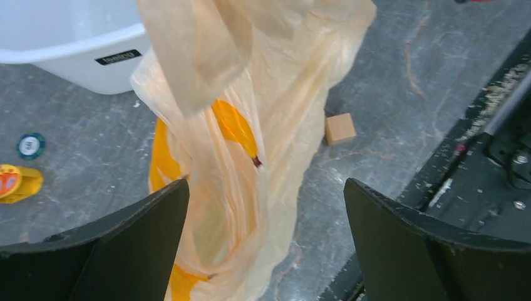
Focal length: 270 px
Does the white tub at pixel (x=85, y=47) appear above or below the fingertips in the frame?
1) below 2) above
2

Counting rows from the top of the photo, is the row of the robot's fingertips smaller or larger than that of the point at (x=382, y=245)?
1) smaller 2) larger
1

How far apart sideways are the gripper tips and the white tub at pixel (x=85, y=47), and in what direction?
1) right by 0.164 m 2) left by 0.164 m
2

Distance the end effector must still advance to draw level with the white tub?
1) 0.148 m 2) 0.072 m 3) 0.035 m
1

